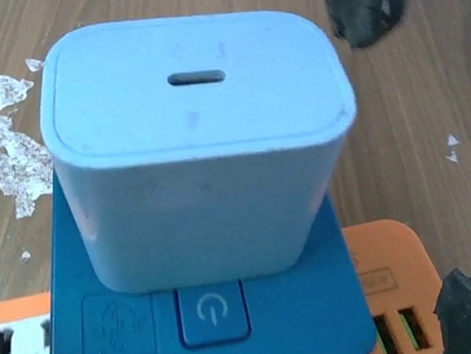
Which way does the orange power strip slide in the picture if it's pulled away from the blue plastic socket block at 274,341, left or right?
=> right
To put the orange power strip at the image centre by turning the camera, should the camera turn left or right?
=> right
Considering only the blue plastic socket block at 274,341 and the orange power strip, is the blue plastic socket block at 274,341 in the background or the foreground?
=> the foreground
